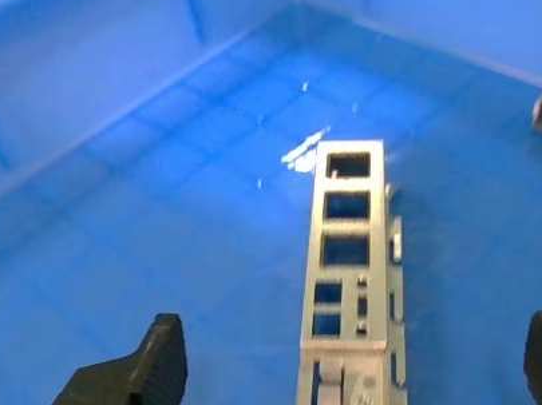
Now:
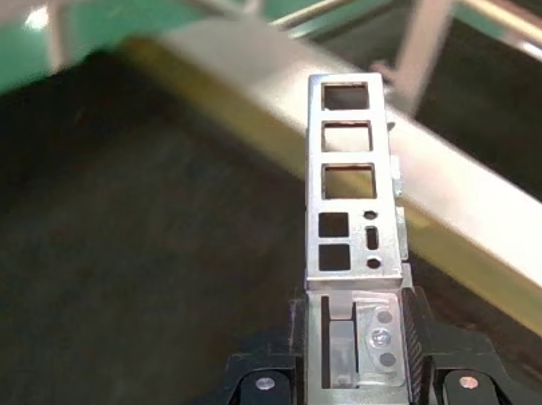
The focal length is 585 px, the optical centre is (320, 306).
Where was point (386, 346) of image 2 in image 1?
moved
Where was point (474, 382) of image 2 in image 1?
on the gripper
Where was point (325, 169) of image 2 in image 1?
moved
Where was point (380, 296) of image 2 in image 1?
moved
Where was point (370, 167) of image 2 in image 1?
moved
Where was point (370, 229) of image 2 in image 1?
moved
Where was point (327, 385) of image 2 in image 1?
moved
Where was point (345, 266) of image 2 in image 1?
moved
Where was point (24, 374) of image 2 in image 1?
out of view
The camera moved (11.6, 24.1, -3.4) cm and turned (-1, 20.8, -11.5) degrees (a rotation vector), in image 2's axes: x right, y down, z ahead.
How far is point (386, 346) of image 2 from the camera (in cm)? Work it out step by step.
In image 1: it moved, so can't triangulate
Estimated depth ≈ 15.2 cm
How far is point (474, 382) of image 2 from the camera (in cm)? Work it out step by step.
In image 1: it moves with the camera, so can't triangulate
Estimated depth ≈ 11.9 cm
